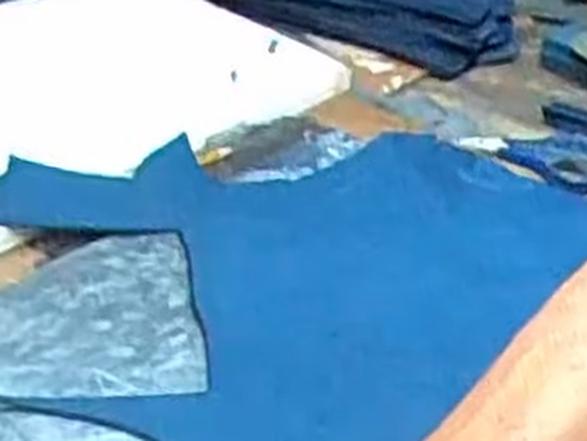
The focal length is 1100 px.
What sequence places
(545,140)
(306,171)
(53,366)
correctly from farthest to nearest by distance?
(545,140)
(306,171)
(53,366)

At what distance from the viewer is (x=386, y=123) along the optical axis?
86.8 cm

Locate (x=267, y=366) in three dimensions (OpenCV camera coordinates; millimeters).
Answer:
(-13, 75, 589)

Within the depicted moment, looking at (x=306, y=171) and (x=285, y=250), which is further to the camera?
(x=306, y=171)

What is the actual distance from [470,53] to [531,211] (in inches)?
11.07

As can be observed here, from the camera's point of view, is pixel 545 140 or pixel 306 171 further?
pixel 545 140

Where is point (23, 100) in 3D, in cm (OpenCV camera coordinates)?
(-21.5, -9.7, 91.4)

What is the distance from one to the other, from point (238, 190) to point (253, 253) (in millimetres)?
75

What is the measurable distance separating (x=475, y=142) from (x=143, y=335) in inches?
14.06

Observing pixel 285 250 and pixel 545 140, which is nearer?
pixel 285 250

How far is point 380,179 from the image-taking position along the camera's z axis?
75.3 cm

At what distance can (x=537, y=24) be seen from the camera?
1114 millimetres

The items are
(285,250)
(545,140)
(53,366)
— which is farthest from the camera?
(545,140)

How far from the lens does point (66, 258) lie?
0.665m

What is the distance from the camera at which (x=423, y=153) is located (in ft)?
2.600

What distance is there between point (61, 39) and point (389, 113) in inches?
10.82

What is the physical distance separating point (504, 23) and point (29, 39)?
1.392ft

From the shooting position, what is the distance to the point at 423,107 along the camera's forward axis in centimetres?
92.3

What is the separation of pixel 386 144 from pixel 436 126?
10.3 centimetres

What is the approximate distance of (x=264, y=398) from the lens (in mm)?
567

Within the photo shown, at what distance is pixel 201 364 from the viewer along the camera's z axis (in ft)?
1.917

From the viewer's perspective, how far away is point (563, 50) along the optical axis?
3.434ft

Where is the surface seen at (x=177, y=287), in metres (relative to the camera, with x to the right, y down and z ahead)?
(-0.064, 0.037, 0.639)
